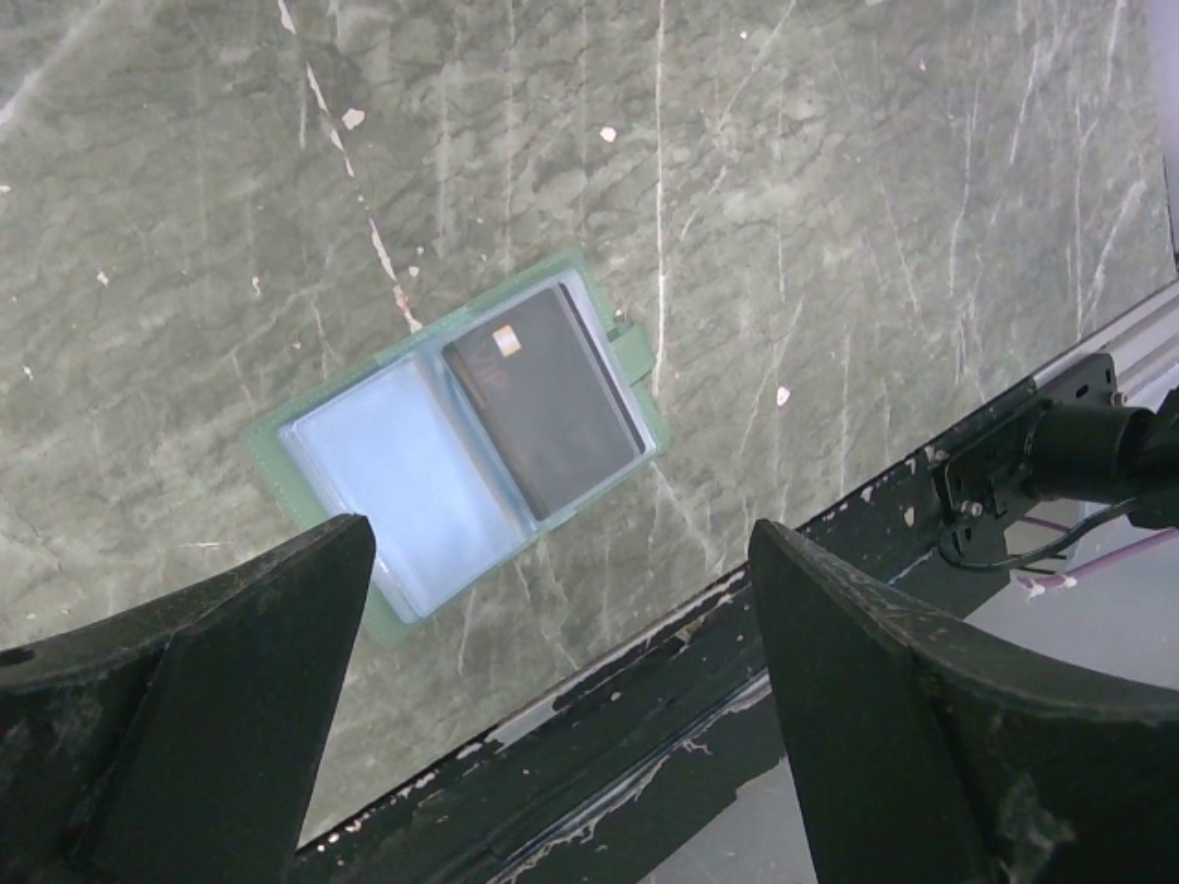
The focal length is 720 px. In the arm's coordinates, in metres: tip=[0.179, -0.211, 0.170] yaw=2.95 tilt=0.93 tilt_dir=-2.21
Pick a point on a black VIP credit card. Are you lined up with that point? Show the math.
Black VIP credit card: at (538, 385)
Going straight down, the gripper lands at: (593, 537)
Error right in the picture ≈ 0.057 m (measured parallel to the ground, though from here the point appears left of the landing spot)
Error up in the picture ≈ 0.036 m
Picture right, in the arm's axes = (cos(yaw), sin(yaw)) = (cos(2.95), sin(2.95)) = (-0.982, 0.190)
Picture up, in the arm's axes = (-sin(yaw), cos(yaw)) = (-0.190, -0.982)
Move = error right × picture right + error up × picture up = 0.057 × (-0.982, 0.190) + 0.036 × (-0.190, -0.982) = (-0.063, -0.025) m
New position = tip + move = (0.179, -0.211) + (-0.063, -0.025) = (0.116, -0.236) m
Length of the move = √((-0.063)² + (-0.025)²) = 0.068 m
Lined up (within 0.02 m)? 0.068 ≥ 0.02, so no
